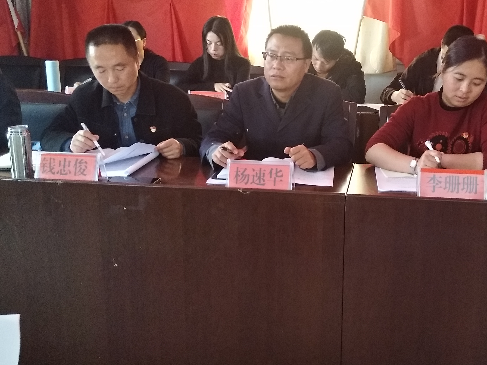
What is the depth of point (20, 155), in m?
1.935
